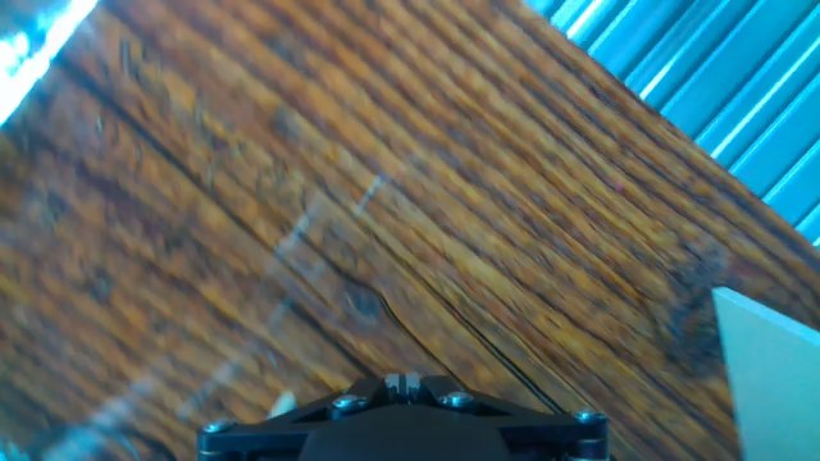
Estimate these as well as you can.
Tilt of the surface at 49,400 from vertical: 90°
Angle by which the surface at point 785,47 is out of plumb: 87°
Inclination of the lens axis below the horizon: 81°
